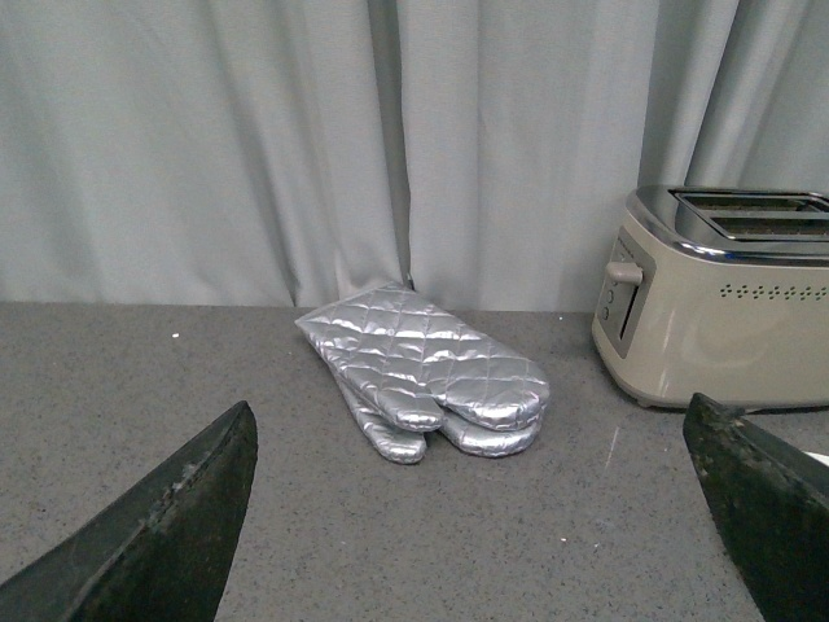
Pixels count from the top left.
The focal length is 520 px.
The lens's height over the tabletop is 35 centimeters.
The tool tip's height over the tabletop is 28 centimeters.
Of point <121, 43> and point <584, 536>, point <584, 536> is lower.
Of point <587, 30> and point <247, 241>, point <587, 30> is higher.
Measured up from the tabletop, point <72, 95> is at 25 centimeters.
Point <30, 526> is 0 centimeters above the tabletop.
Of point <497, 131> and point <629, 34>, point <497, 131> is lower.
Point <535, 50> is 31 centimeters above the tabletop.
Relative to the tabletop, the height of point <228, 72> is 28 centimeters.
